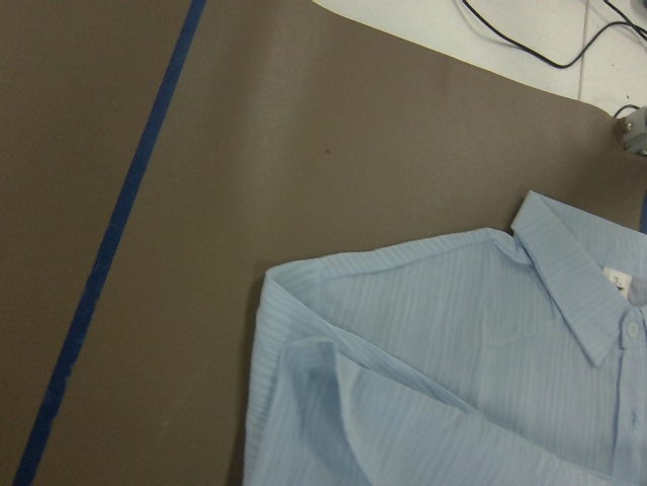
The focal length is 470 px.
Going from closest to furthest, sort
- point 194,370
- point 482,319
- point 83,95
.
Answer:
point 194,370 < point 83,95 < point 482,319

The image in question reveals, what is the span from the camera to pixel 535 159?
0.39 metres

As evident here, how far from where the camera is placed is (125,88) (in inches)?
12.63

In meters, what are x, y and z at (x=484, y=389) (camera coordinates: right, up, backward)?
(0.113, -0.101, -0.331)

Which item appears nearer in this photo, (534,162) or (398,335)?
(398,335)

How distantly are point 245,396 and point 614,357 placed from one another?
28.1 cm

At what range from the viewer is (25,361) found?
0.887 feet

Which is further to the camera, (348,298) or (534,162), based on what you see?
(534,162)

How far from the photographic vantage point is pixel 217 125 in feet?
1.08

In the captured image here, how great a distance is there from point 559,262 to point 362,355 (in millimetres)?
177

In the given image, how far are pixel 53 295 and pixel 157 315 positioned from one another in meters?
0.06

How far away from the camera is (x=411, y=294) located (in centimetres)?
33.4

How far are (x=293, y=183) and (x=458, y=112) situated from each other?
15.1cm

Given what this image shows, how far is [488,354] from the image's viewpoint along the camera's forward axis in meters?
0.34

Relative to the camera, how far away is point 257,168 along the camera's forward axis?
0.33 metres

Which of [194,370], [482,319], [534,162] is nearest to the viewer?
[194,370]

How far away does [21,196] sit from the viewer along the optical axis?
0.951 feet

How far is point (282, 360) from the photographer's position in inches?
11.89

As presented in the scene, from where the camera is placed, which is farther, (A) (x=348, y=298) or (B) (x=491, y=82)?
(B) (x=491, y=82)

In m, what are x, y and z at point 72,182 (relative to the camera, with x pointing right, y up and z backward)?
(-0.160, 0.040, -0.299)

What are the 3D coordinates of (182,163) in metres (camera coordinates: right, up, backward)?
(-0.096, 0.056, -0.318)

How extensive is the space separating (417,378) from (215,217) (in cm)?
17.4

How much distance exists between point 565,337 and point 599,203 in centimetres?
12.0
